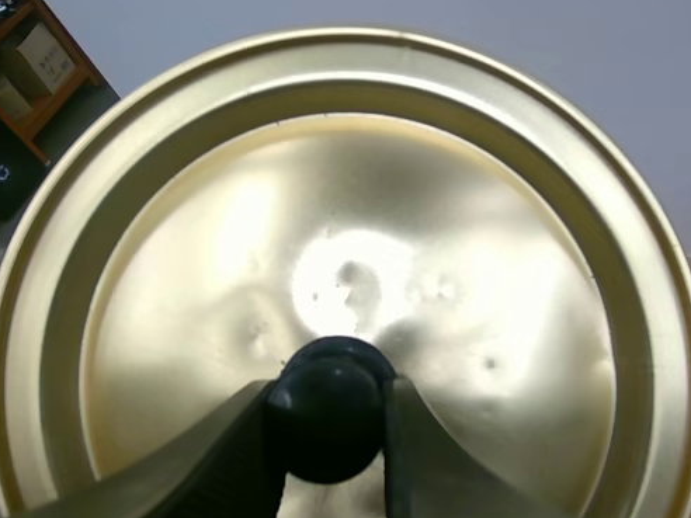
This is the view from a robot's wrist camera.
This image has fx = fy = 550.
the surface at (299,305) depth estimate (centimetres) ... 15.8
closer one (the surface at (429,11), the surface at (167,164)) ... surface at (167,164)
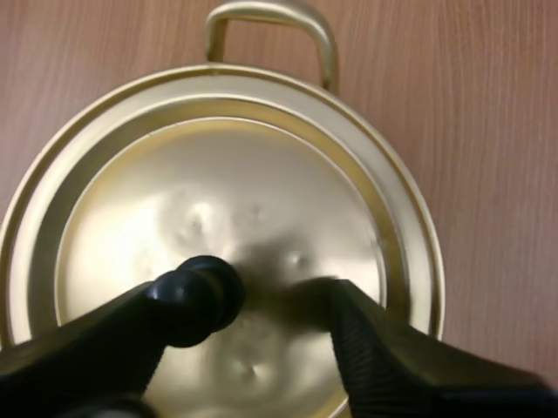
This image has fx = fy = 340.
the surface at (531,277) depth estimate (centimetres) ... 18.3
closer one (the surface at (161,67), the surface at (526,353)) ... surface at (526,353)
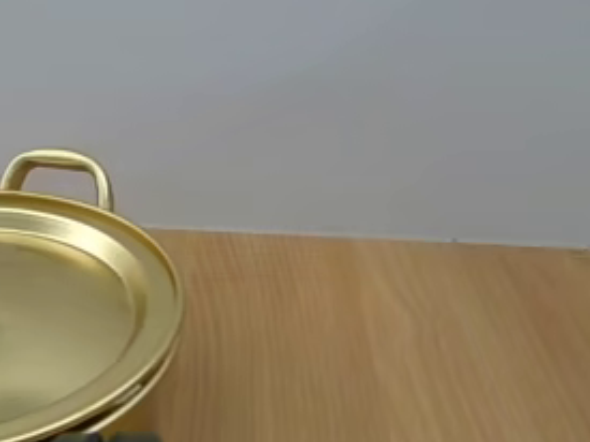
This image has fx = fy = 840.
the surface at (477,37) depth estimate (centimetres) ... 45.8
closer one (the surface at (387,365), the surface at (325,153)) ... surface at (387,365)
